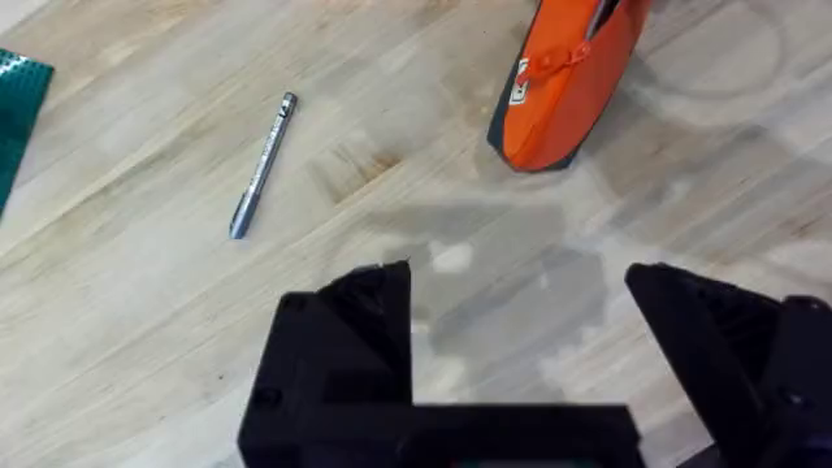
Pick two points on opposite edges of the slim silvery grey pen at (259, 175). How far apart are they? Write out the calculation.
Real span ≈ 14.3 cm
Endpoints: (234, 238), (292, 93)
Span in the image = √((292 - 234)² + (238 - 93)²) = 156 px
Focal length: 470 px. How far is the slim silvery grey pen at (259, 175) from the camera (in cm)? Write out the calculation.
Depth = focal length · real span / span in the image = 470 · 14.3 / 156 = 43.1 cm
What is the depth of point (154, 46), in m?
0.448
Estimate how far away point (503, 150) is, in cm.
40.5
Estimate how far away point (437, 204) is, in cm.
43.0
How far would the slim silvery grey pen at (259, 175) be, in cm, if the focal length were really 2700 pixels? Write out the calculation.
Depth = focal length · real span / span in the image = 2700 · 14.3 / 156 = 247.5 cm
